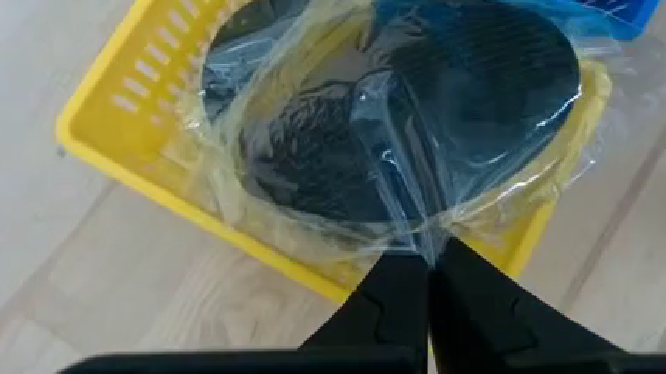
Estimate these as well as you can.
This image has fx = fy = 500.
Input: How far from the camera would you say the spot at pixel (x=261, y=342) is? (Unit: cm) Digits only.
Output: 21.4
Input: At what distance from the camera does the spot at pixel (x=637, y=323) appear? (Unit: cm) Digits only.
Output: 21.5
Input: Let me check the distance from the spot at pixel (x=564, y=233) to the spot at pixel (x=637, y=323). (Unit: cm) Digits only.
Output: 5.1
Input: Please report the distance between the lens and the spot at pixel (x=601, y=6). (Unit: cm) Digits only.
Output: 17.9
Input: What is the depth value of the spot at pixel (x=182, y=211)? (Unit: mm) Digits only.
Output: 163
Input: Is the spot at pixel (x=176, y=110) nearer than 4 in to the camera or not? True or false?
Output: false
